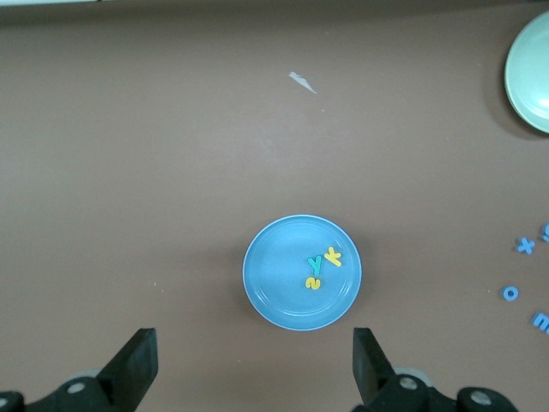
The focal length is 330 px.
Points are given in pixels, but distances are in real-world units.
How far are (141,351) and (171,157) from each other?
475 mm

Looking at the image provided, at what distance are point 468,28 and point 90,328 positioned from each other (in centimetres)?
83.2

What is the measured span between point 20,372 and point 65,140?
0.42 meters

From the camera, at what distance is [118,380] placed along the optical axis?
0.12 meters

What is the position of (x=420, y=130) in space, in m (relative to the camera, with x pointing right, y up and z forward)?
(0.243, 0.134, 0.561)

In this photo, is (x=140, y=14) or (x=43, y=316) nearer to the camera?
(x=140, y=14)

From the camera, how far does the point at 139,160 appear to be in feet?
1.87

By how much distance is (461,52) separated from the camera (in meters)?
0.55

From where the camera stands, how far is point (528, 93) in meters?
0.55

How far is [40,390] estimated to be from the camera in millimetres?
598

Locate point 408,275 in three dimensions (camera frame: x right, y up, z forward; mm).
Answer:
(229, -115, 578)

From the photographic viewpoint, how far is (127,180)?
0.57 m

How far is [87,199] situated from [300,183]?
372mm

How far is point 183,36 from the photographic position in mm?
553

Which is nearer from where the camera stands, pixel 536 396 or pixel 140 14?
pixel 140 14

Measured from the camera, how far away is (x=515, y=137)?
1.838 feet

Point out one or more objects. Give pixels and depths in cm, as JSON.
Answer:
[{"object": "small white scrap", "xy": [302, 81], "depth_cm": 55.7}, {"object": "blue plate", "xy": [274, 275], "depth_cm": 57.0}, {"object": "pale green plate", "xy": [533, 69], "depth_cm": 54.4}]
